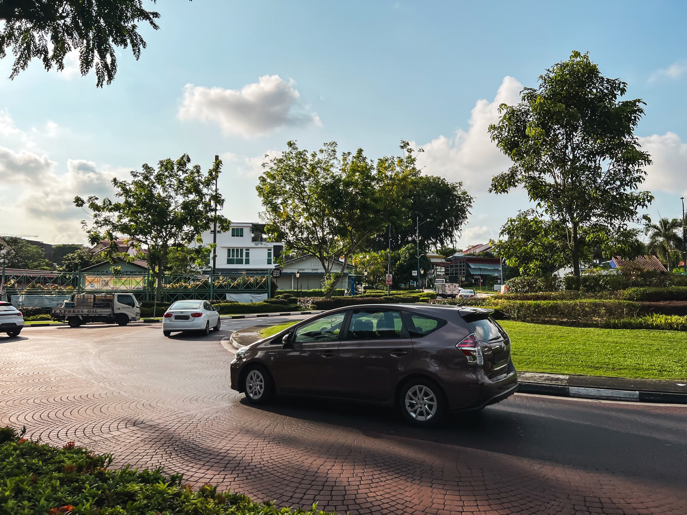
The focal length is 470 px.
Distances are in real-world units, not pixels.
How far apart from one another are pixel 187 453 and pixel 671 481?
14.9 feet

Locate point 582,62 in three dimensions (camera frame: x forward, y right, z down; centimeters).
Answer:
(1869, 948, -777)

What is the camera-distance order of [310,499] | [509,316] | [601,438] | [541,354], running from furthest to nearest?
[509,316] > [541,354] > [601,438] > [310,499]

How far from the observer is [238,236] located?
6116 cm

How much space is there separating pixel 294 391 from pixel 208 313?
524 inches

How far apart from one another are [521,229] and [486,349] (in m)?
15.8

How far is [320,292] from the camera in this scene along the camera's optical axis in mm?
53031

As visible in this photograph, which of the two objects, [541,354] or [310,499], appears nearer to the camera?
[310,499]

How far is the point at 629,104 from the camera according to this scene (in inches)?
714

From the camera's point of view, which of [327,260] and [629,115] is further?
[327,260]

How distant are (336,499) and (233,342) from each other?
11.9 m

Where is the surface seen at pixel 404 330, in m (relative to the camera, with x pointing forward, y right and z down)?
(6.12, 0.79, 0.95)

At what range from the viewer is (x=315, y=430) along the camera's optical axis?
571 cm

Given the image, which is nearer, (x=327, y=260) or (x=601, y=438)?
(x=601, y=438)

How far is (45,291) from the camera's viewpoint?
32469 mm

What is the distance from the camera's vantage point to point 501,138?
829 inches

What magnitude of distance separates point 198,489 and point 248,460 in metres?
0.81

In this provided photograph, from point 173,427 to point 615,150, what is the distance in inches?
744

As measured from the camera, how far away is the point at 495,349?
596cm

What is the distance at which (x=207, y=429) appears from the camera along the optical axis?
18.8ft

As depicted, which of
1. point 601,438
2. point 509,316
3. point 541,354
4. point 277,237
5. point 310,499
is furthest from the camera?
point 277,237

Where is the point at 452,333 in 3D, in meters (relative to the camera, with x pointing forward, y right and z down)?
(5.83, 1.35, 0.95)

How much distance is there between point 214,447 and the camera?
16.6ft
